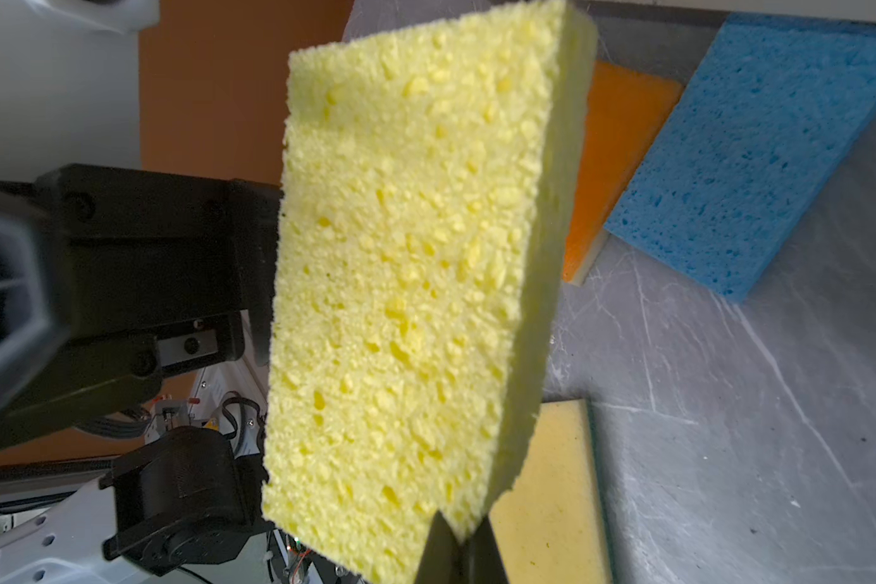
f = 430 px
### With the origin at the thick yellow sponge located at (x=435, y=122) and x increasing to the left in the image, is the orange sponge located at (x=634, y=99)'s x coordinate negative or positive?
Negative

### If this image were shown on a transparent display and viewed from its front, is the orange sponge located at (x=634, y=99) to the right or left of the thick yellow sponge located at (x=435, y=122)?
Right

### A shout from the camera bounces off each object. Which of the orange sponge located at (x=634, y=99) or the thick yellow sponge located at (x=435, y=122) sends its echo back slower?
The orange sponge

